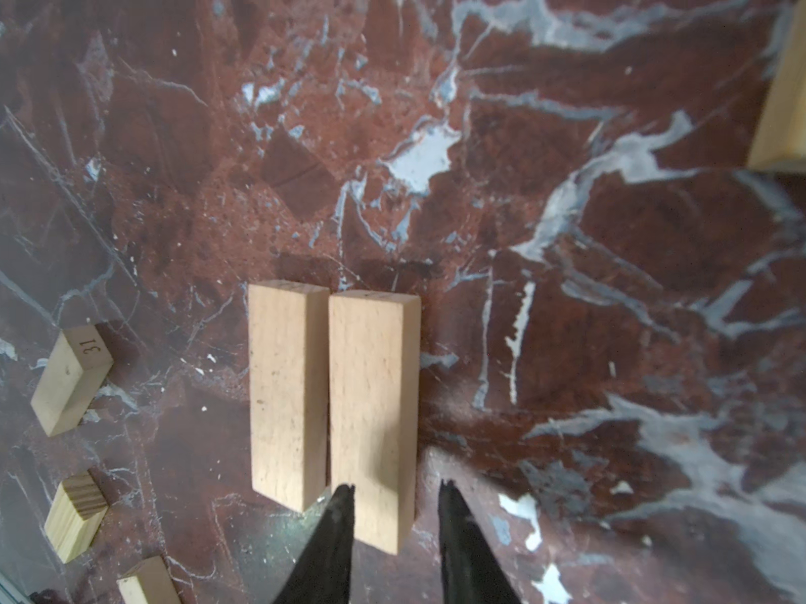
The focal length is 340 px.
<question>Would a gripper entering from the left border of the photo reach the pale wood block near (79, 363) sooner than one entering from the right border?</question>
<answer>Yes.</answer>
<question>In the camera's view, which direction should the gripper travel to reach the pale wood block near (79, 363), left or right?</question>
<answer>Left.</answer>
